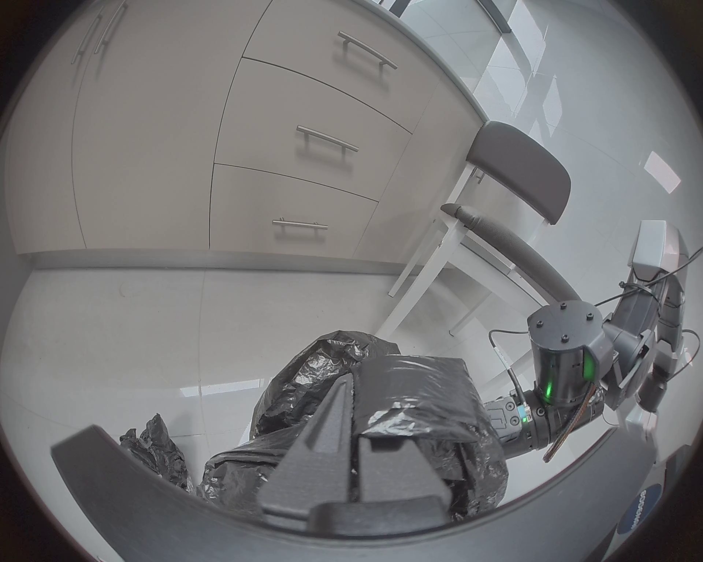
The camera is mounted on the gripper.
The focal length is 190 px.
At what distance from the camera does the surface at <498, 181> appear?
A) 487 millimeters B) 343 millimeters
A
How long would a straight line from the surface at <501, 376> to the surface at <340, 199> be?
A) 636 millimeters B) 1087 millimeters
A
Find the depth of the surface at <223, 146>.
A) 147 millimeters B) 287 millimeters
B
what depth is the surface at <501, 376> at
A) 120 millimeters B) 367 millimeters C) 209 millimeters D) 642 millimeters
B
